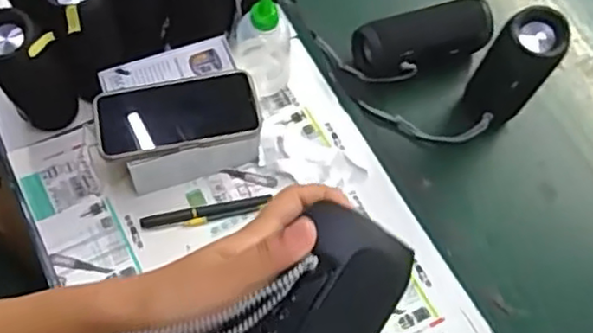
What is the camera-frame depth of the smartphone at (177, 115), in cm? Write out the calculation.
Edges: (96, 131), (256, 101)
Physical size across the line of sight ≈ 16.3 cm
Size in pixels = √((256 − 96)² + (131 − 101)²) = 163 px
Focal length ≈ 660 px
Depth = focal length × physical size / size in pixels = 660 × 16.3 / 163 = 66.0 cm
